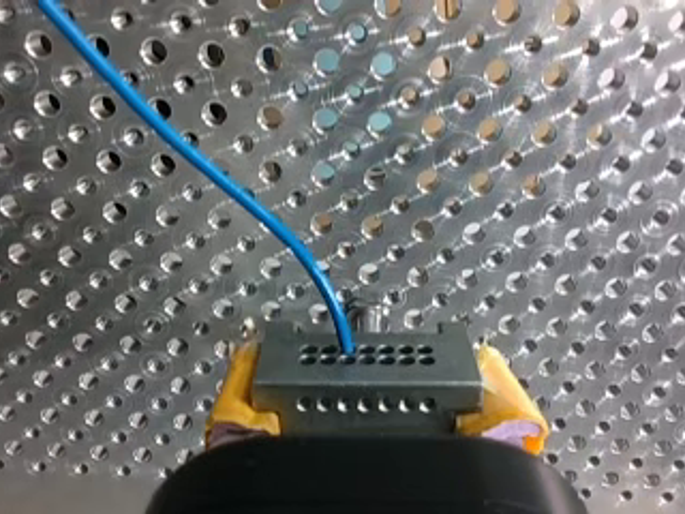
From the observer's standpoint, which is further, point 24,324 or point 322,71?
point 24,324

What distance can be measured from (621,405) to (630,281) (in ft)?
0.203

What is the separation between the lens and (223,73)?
232 millimetres

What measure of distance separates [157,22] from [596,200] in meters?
0.172

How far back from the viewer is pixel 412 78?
0.230 metres

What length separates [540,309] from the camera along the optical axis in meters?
0.266

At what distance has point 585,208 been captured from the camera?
0.811ft

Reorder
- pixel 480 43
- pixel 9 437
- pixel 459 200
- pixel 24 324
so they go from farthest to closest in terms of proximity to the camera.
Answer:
pixel 9 437
pixel 24 324
pixel 459 200
pixel 480 43

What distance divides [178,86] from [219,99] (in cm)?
1.5

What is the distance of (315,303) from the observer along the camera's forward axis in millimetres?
269

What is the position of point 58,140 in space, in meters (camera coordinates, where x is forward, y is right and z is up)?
(0.244, -0.105, 0.043)

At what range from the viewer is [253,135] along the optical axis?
240mm

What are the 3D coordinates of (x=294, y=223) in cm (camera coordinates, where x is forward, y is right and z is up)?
(25.4, -1.9, 1.3)

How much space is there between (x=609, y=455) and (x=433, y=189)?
15.5 cm

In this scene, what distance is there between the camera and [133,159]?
0.807 ft

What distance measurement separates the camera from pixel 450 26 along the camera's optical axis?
22.3 centimetres

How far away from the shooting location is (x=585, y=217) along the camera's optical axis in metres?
0.248

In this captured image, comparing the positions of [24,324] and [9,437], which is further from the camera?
[9,437]

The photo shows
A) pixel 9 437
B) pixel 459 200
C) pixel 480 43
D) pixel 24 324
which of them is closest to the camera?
pixel 480 43

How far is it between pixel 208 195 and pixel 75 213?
0.173ft

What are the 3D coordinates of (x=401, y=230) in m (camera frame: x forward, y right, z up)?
(0.253, 0.023, 0.011)

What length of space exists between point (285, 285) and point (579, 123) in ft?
0.422
